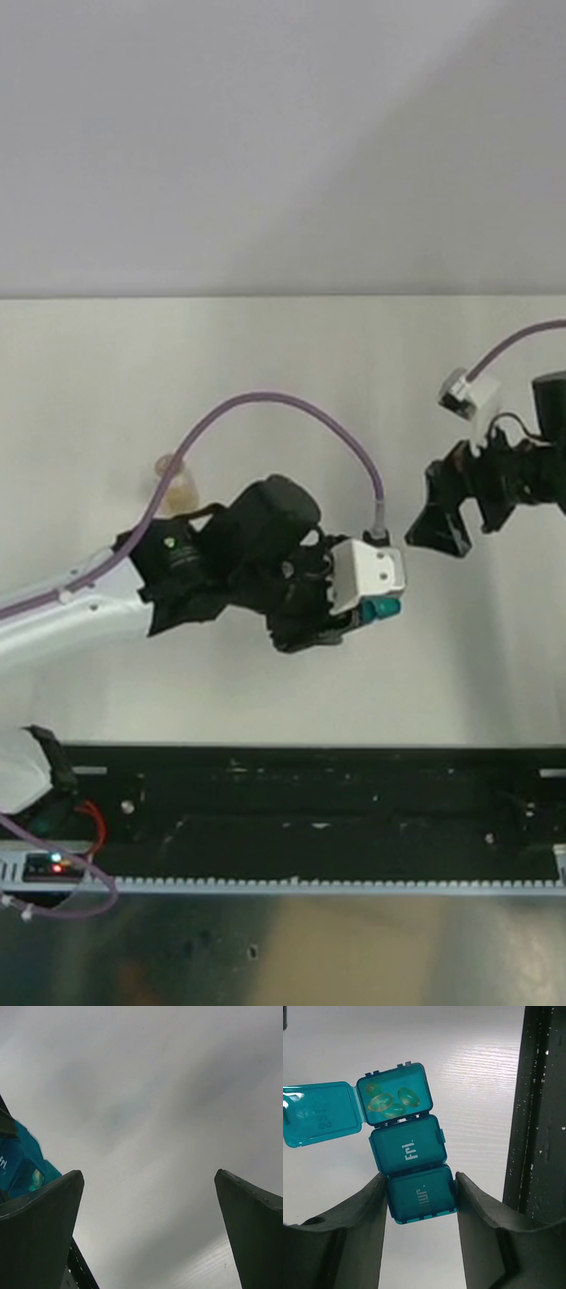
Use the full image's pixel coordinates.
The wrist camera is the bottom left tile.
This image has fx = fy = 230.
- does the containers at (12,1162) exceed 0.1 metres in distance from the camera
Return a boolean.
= True
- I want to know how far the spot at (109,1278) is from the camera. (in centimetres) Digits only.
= 32.8
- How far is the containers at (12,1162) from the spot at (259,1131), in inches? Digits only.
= 10.4
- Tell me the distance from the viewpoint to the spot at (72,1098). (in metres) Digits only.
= 0.368
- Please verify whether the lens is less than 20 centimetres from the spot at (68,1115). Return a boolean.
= False
